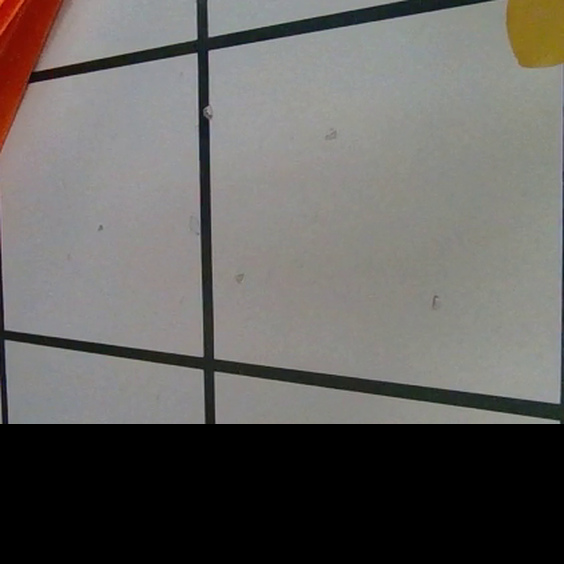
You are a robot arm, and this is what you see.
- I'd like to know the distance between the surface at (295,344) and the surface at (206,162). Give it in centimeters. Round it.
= 6
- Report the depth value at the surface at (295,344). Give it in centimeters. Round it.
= 15
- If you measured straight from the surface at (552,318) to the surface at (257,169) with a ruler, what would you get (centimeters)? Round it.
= 9
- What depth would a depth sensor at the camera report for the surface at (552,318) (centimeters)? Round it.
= 13
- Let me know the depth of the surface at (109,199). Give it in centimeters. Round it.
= 18
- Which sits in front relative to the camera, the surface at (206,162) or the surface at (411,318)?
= surface at (411,318)
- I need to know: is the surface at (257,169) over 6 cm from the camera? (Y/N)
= Y.
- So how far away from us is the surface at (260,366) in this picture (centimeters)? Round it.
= 16
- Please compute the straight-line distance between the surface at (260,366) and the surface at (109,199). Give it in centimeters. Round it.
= 8
